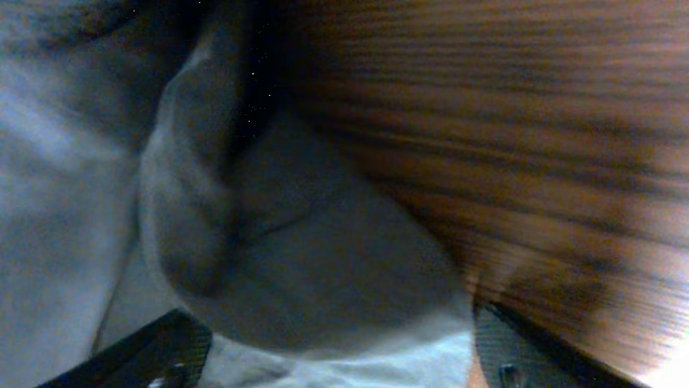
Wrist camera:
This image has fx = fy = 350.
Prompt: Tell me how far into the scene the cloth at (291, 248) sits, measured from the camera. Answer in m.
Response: 0.100 m

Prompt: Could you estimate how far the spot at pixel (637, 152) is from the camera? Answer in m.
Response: 0.069 m

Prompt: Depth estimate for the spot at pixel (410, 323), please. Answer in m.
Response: 0.096 m

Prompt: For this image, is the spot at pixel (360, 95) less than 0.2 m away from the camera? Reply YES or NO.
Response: YES

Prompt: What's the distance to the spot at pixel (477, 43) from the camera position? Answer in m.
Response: 0.080 m

